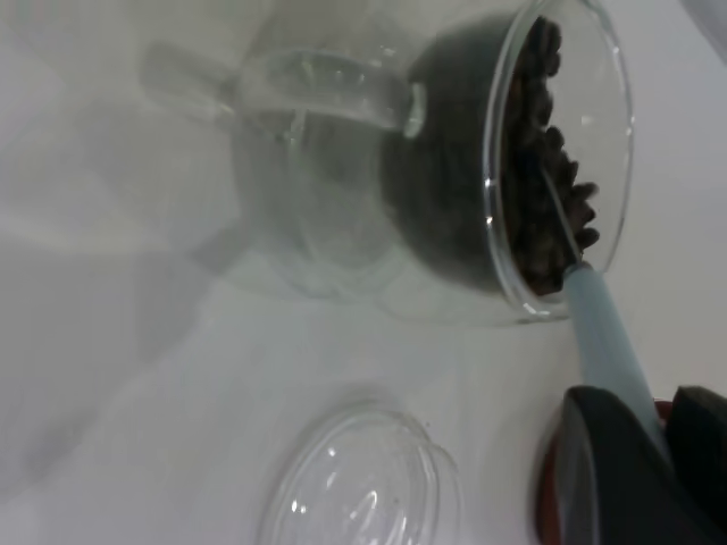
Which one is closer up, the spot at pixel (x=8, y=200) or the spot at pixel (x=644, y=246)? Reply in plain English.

Going with the spot at pixel (x=8, y=200).

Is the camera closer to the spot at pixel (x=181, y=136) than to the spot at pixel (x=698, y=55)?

yes

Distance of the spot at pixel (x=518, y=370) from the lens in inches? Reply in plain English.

Around 13.6 inches.

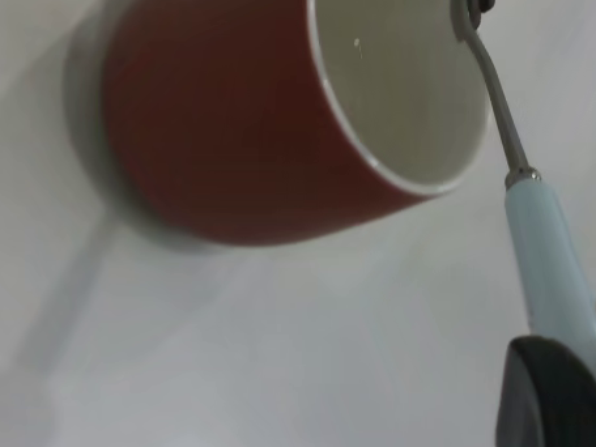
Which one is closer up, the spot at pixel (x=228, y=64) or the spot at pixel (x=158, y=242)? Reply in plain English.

Going with the spot at pixel (x=228, y=64).

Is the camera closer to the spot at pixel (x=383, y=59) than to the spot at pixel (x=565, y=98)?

yes

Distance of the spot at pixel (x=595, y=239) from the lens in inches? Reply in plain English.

Around 20.2 inches.

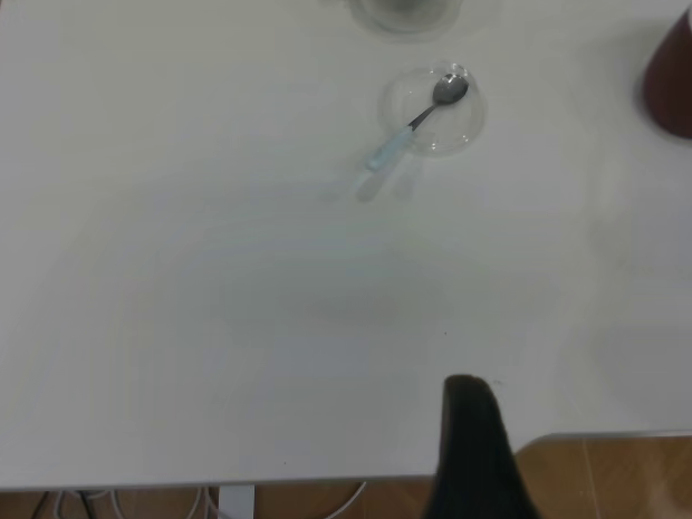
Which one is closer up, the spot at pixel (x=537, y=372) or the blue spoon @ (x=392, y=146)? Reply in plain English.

Going with the spot at pixel (x=537, y=372).

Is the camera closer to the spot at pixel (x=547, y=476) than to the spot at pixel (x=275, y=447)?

no

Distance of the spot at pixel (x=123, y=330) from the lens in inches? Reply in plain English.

Around 19.5 inches.

